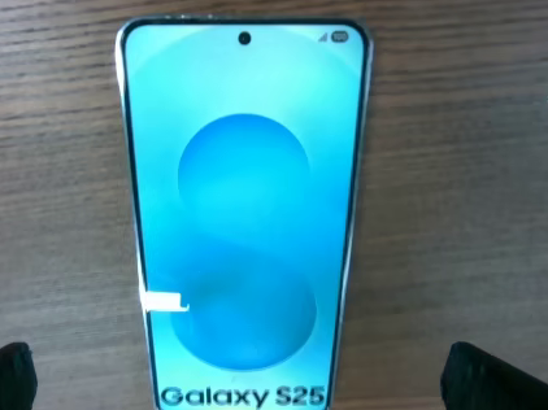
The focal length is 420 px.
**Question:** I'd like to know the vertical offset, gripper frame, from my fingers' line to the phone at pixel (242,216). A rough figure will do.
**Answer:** 1 cm up

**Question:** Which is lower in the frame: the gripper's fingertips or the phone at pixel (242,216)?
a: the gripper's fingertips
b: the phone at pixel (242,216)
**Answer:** a

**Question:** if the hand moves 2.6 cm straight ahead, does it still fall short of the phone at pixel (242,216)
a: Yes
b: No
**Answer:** a

